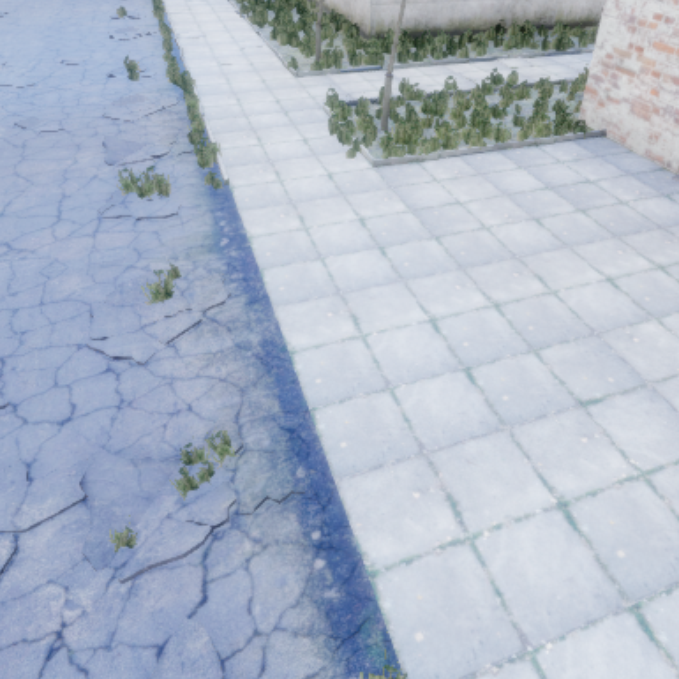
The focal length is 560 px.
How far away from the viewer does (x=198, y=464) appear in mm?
6127

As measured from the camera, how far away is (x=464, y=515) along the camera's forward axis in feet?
18.3

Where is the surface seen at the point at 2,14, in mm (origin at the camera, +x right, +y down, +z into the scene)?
(-14362, -13931, 23706)

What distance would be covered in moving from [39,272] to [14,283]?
361 millimetres

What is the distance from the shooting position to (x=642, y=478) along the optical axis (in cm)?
579

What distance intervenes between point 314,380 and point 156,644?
3.06m

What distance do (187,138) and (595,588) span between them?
39.1ft

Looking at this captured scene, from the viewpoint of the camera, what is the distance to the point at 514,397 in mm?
6660

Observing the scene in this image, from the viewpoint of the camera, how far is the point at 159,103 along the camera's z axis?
14.8 metres

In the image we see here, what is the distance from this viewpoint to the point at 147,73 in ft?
55.0

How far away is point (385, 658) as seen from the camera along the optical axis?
15.4 feet

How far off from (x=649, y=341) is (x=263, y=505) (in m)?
5.35

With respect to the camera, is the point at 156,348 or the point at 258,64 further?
the point at 258,64

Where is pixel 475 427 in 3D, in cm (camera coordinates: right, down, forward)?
(153, 96, 635)

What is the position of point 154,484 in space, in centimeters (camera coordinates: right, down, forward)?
(-181, 139, 594)

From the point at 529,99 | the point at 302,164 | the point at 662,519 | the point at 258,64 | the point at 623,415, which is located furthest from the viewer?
the point at 258,64

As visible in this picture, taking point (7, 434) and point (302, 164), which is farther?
point (302, 164)

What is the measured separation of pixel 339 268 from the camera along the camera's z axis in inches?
345

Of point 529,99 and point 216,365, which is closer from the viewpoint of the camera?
point 216,365

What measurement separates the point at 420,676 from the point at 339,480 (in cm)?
185

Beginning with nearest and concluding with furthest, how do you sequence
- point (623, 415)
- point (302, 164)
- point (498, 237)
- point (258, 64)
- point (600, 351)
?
point (623, 415) < point (600, 351) < point (498, 237) < point (302, 164) < point (258, 64)

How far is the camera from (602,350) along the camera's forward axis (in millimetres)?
7222

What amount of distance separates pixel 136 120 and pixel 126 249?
6.21m
